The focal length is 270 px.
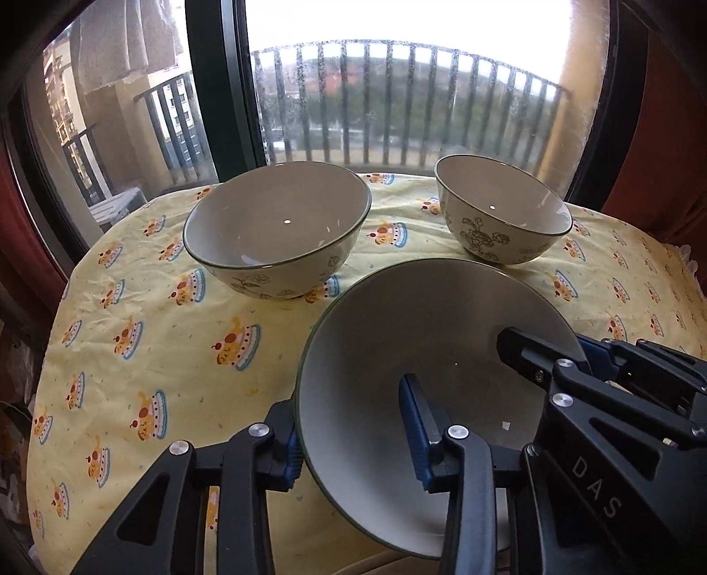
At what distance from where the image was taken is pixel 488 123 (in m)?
0.382

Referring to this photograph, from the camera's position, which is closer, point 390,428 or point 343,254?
point 390,428

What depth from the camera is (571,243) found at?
249 millimetres

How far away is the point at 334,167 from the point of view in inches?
7.25

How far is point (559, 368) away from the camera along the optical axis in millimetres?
78

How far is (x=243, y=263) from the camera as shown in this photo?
0.179m

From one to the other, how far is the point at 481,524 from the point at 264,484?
0.194ft

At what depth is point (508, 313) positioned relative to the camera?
120 millimetres

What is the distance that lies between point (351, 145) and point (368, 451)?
509 millimetres

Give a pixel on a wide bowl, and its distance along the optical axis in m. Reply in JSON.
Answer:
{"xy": [276, 230], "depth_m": 0.197}

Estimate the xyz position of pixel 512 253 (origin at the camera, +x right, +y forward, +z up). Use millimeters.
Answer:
(115, 173, 41)

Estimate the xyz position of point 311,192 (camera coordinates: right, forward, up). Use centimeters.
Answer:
(-3.5, 19.3, 8.9)

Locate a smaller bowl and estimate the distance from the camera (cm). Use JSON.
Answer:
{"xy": [504, 212], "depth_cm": 21.8}

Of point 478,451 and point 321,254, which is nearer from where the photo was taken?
point 478,451

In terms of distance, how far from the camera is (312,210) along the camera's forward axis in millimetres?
195

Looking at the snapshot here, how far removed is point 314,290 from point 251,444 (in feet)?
0.469

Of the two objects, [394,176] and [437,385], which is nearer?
[437,385]

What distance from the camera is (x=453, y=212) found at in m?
0.180

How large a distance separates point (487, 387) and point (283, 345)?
0.128 metres
